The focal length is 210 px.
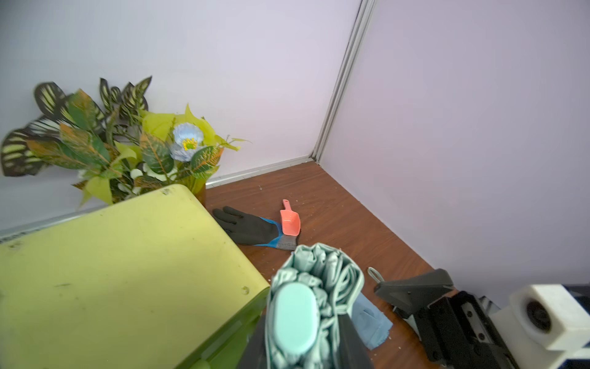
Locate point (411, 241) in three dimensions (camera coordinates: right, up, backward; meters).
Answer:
(0.383, -0.127, -0.684)

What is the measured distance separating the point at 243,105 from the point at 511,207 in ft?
2.283

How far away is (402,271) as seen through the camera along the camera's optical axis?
1.936 feet

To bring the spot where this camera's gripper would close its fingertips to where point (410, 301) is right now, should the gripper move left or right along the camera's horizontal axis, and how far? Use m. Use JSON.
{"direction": "right", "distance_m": 0.127}

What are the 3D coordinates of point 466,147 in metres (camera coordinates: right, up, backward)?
(0.423, 0.123, -0.512)

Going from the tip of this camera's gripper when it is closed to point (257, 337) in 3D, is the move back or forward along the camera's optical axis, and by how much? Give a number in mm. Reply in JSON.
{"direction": "back", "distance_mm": 20}

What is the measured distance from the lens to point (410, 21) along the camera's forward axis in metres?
0.525

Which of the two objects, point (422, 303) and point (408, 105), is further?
point (408, 105)

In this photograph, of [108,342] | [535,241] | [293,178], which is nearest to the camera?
[108,342]

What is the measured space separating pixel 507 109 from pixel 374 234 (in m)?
0.412

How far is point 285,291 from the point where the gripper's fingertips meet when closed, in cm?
3.3

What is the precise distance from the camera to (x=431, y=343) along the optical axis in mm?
223

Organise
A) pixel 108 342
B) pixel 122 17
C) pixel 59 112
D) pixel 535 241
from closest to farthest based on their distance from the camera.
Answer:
pixel 108 342, pixel 59 112, pixel 122 17, pixel 535 241

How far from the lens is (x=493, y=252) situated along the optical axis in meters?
0.528

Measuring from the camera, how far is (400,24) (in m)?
0.543

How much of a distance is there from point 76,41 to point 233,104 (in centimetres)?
28.1

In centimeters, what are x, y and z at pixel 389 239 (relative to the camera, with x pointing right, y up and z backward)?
(30.3, -11.8, -66.7)

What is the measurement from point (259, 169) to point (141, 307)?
58.0 cm

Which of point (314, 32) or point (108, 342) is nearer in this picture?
point (108, 342)

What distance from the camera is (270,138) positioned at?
27.33 inches

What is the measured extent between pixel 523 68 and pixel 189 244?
66.8 cm

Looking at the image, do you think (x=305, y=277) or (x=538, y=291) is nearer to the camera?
(x=305, y=277)

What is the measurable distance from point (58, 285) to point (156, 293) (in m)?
0.079

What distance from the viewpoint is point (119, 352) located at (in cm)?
16.6

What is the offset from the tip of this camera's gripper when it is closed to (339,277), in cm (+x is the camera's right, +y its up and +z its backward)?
(1.7, 2.2, 1.5)

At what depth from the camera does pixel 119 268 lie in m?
0.203

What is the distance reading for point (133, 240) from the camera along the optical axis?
225mm
